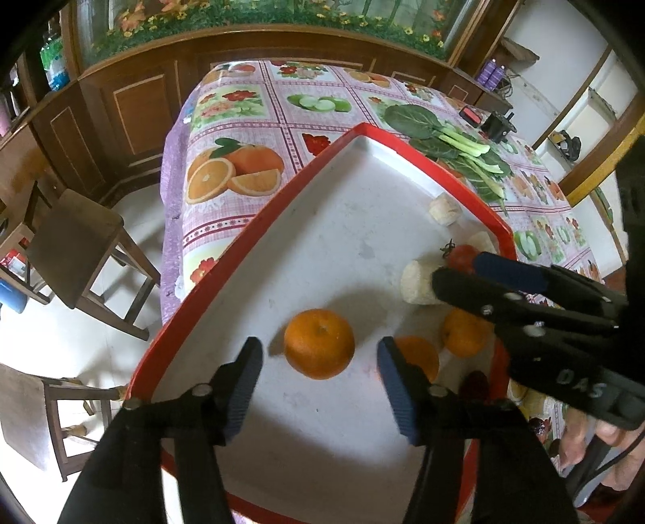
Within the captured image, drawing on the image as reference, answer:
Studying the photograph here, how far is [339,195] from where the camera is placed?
0.625 ft

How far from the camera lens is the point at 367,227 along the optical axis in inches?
7.23

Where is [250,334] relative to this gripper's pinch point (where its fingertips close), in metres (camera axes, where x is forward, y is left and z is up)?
(0.000, 0.038, 0.003)

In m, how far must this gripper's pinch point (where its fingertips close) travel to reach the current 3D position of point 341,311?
0.028

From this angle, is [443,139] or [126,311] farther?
[126,311]

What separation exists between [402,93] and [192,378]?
0.492 m

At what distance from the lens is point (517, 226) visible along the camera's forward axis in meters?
0.261

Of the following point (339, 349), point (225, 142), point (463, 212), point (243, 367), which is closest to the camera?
point (243, 367)

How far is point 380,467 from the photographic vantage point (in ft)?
0.377

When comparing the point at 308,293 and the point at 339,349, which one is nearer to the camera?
the point at 339,349

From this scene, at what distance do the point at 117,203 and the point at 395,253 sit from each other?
1369 mm

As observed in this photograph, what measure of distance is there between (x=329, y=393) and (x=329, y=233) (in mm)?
105

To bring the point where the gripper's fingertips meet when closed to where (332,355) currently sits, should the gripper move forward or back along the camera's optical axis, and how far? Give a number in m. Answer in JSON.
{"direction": "back", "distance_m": 0.022}

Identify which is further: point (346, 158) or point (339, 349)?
point (346, 158)

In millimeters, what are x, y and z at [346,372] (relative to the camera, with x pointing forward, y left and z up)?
(136, -16, -55)

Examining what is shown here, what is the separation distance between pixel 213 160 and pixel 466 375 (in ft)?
0.878

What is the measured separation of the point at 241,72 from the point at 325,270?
0.338 meters

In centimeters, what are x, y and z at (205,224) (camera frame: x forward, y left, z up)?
(15.8, 7.9, 3.7)

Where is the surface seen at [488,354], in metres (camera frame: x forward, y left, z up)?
(0.161, -0.138, -0.063)

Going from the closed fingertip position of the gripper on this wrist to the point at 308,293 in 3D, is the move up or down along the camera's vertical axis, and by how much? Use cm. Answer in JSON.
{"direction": "up", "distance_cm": 2.5}

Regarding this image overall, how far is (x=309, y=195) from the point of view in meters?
0.174

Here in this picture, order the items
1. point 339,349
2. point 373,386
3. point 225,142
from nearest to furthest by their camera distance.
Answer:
point 339,349 < point 373,386 < point 225,142

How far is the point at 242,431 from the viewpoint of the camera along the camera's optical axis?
107 mm

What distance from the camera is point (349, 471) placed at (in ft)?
0.362

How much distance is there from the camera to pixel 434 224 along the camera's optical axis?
20.8cm

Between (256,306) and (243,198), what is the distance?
0.083 meters

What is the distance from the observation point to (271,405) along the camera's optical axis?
0.386 ft
